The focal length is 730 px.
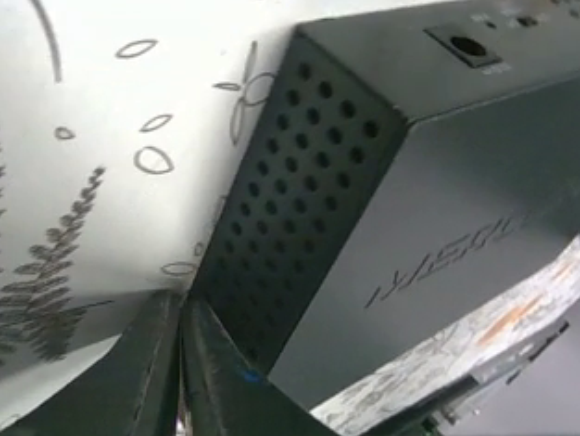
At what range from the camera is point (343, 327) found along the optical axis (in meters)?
0.16

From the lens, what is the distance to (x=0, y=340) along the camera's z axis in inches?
4.61

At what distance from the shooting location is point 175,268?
141mm

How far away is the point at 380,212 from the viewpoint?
0.12 m

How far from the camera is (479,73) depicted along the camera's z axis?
12.3 cm

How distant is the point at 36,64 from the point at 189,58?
2.5 cm

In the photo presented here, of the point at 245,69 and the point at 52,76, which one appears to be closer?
the point at 52,76

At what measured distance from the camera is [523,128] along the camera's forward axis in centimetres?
13.9

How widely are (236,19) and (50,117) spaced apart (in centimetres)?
3.0

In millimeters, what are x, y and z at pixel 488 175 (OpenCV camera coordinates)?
(37, -8, 146)

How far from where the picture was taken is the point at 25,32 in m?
0.08

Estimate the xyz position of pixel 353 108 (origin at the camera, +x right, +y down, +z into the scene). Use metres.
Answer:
(0.009, -0.016, 0.110)

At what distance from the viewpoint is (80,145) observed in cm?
9.8

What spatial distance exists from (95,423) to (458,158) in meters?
0.08

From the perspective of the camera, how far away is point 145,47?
0.09 meters

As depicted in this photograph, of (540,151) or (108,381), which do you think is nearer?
(108,381)

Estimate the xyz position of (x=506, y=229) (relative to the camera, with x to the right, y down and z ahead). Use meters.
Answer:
(0.053, 0.003, 0.191)

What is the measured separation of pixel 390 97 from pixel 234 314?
5.9cm

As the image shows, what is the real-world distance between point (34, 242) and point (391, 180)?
0.06 metres

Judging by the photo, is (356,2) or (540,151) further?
(540,151)

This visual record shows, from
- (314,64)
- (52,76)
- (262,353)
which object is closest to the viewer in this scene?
(52,76)

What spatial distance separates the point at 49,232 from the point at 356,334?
0.08 metres

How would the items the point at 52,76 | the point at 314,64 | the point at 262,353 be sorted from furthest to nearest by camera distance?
the point at 262,353 → the point at 314,64 → the point at 52,76
